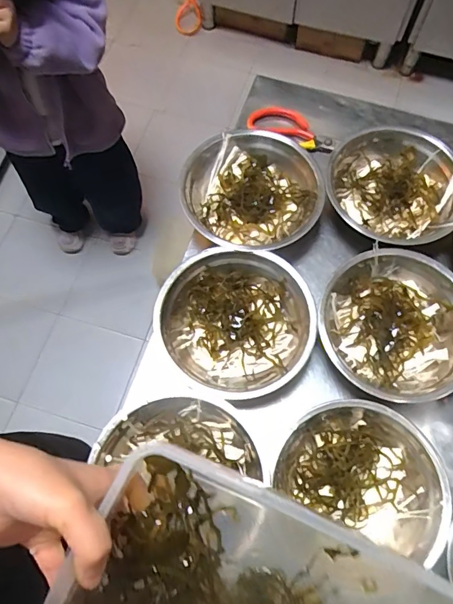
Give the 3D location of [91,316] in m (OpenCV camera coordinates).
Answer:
(-0.460, 0.050, 1.506)

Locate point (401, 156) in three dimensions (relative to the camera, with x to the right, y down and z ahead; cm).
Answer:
(26.3, -21.7, 66.2)

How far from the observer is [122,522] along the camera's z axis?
1.072 feet

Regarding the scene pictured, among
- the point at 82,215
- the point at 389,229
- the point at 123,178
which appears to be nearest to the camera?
the point at 389,229

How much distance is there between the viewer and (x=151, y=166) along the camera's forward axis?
1693 mm

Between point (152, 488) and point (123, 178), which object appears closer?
point (152, 488)

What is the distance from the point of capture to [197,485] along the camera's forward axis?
0.343 metres

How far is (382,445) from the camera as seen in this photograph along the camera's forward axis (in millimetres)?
504

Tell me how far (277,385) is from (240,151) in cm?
36.2

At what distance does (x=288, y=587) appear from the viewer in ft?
1.101

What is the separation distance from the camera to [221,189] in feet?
2.133

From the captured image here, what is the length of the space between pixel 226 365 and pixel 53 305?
1.134 meters

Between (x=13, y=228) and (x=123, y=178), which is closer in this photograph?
(x=123, y=178)

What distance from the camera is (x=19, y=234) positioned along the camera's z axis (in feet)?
4.902

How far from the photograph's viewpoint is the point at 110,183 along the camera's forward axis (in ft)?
3.990

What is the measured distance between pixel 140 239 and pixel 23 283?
1.397 ft

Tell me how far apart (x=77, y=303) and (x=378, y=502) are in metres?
1.256

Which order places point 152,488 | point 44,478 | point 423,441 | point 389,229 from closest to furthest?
point 44,478 → point 152,488 → point 423,441 → point 389,229

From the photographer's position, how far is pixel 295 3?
6.840 feet

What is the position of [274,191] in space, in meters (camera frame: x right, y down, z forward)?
(0.070, -0.161, 0.648)

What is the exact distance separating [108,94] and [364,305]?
2.706 feet

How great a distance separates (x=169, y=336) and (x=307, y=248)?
244mm

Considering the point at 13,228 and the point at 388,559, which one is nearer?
the point at 388,559
